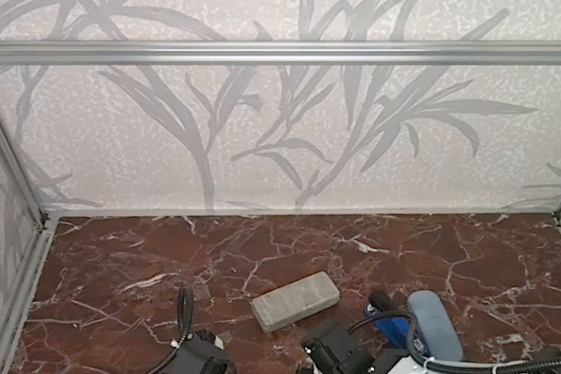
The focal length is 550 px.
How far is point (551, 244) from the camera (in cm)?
119.4
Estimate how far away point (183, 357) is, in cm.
67.2
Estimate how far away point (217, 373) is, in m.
0.689
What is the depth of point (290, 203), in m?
1.269
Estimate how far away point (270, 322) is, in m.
1.022
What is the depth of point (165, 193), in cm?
124.9
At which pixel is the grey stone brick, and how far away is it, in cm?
(275, 309), 103.9 cm
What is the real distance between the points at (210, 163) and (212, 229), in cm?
14.3
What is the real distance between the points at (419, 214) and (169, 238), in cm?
55.7
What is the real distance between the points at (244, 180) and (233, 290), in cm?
26.3
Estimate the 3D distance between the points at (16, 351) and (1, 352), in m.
0.047
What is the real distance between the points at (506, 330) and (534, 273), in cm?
16.9
